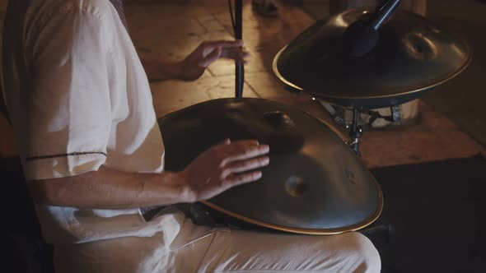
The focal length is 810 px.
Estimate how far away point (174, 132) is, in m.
1.704
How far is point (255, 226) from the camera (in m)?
1.543
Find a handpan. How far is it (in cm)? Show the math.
Pixel: (292, 172)
Endpoints: (168, 114), (379, 213)
Span in the image = √((379 - 168)² + (213 - 114)²) = 233 px
Physical span ≈ 47.0 cm
Depth = focal length · physical span / span in the image = 810 · 47.0 / 233 = 163.4 cm
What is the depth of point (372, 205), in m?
1.672
